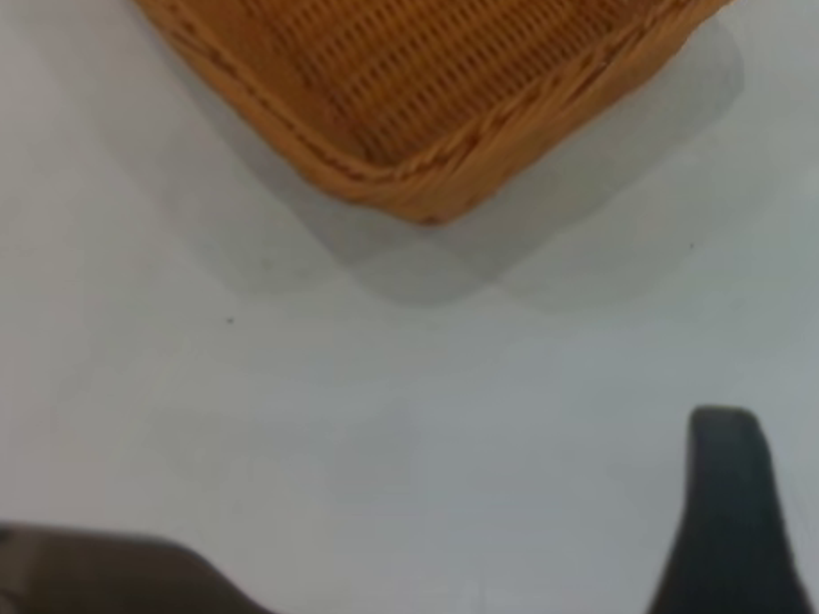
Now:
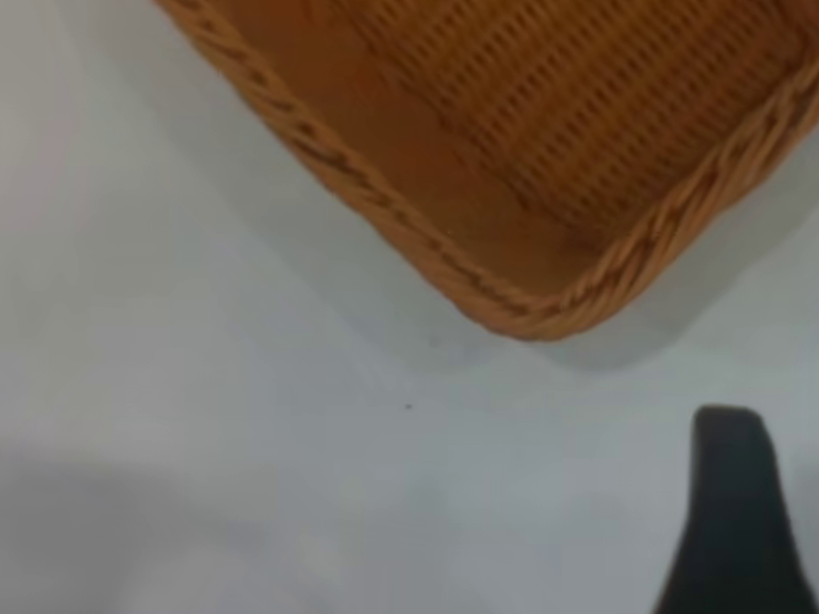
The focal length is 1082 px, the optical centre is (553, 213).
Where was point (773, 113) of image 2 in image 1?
[588, 57]
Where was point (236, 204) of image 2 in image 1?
[99, 128]
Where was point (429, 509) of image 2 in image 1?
[238, 411]
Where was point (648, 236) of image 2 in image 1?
[475, 133]
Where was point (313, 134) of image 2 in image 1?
[193, 31]
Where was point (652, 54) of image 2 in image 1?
[498, 49]
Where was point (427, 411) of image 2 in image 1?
[251, 325]
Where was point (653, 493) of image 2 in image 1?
[450, 411]
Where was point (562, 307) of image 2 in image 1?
[395, 178]
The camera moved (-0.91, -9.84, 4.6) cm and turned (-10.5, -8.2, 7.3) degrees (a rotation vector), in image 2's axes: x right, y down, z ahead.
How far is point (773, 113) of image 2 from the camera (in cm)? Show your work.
Same point in image 1: (588, 57)
Lens distortion: small
Corrected for the turn = (588, 57) rotated by (10.5, 8.2, -7.3) degrees = (715, -171)
Shift in y = -171 - 113 = -284 px
Pixels from centre = -171 - 213 = -384 px
Depth = (focal length * move down - pixels from centre * move ahead) / shift = (1082 * (-9.84) - (-384) * 4.6) / (-284) = (-10646.88 - (-1766.4)) / (-284) = -8880.48 / (-284) = 31.3 cm
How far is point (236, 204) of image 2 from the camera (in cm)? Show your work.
Same point in image 1: (99, 128)
Lens distortion: small
Corrected for the turn = (99, 128) rotated by (10.5, 8.2, -7.3) degrees = (243, -19)
Shift in y = -19 - 204 = -223 px
Pixels from centre = -19 - 213 = -232 px
Depth = (focal length * move down - pixels from centre * move ahead) / shift = (1082 * (-9.84) - (-232) * 4.6) / (-223) = (-10646.88 - (-1067.2)) / (-223) = -9579.68 / (-223) = 43.0 cm
